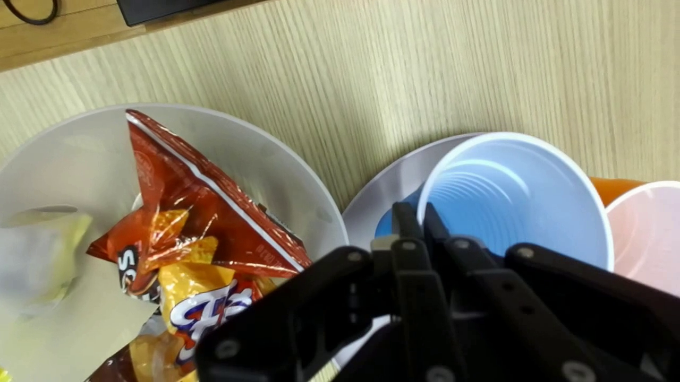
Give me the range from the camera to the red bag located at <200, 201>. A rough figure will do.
20cm.

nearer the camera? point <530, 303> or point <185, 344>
Point <530, 303>.

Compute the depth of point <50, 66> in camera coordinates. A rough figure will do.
25cm.

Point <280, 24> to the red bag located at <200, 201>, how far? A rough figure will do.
14cm.

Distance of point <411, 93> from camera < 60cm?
Yes.

